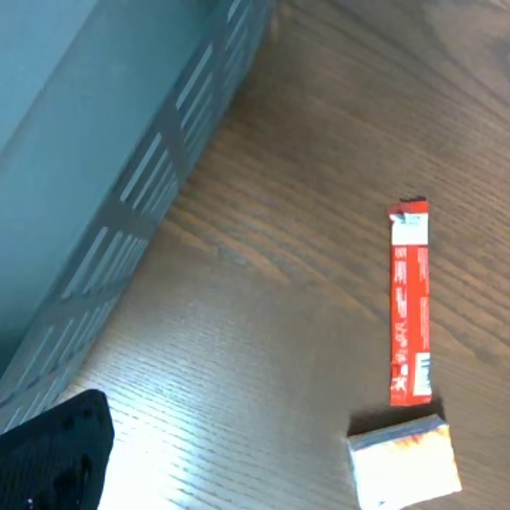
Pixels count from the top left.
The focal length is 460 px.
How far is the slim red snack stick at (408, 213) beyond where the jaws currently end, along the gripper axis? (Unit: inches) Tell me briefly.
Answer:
That'd be 11 inches.
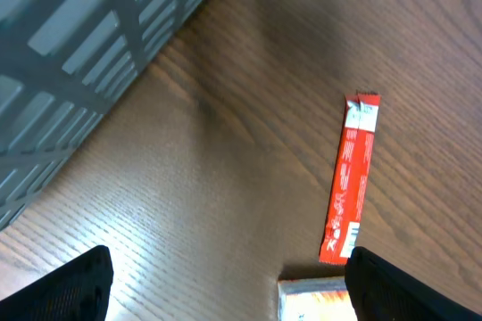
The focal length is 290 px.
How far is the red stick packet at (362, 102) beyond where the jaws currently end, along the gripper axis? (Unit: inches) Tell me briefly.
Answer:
That'd be 7 inches.
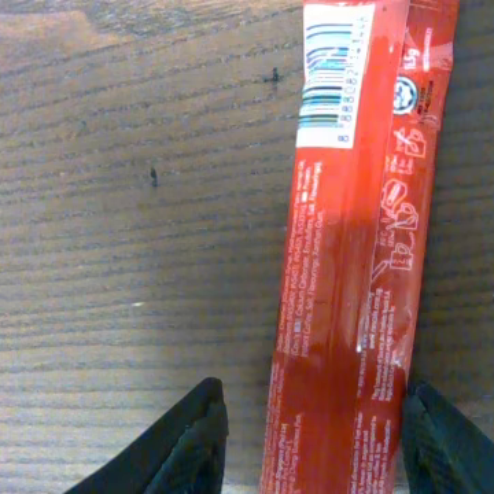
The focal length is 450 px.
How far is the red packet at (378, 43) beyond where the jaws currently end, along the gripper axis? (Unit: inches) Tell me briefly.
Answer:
That'd be 1 inch.
